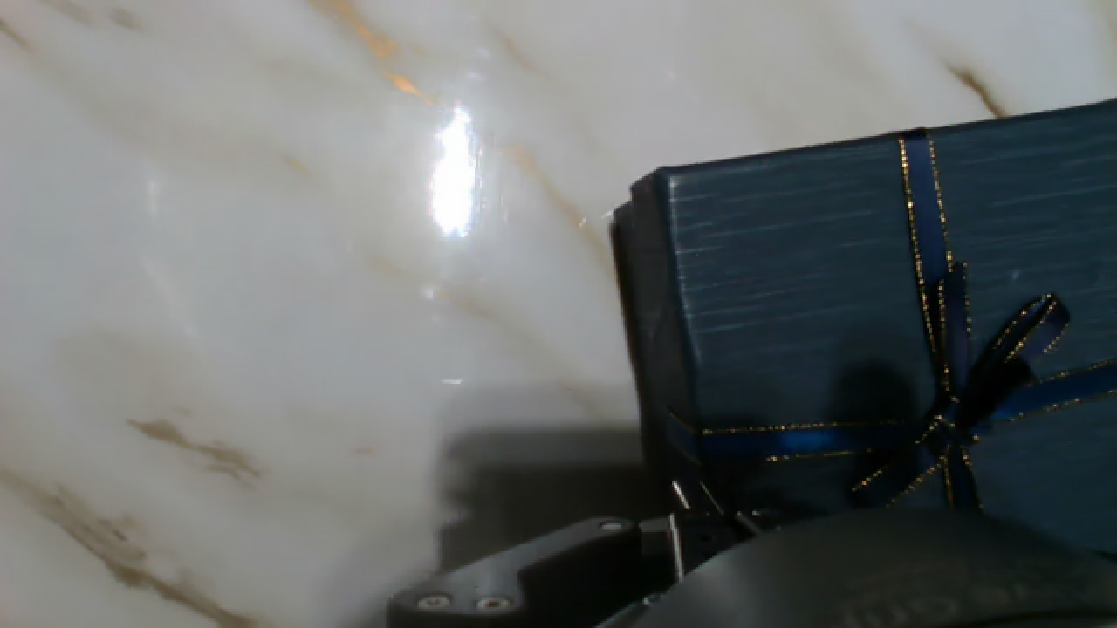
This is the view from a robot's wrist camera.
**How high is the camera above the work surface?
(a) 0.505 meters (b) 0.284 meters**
(b) 0.284 meters

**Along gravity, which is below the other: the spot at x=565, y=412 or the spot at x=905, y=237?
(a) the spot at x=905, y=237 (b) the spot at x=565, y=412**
(b) the spot at x=565, y=412

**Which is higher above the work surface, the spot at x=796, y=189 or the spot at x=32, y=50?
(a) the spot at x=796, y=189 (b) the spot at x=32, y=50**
(a) the spot at x=796, y=189

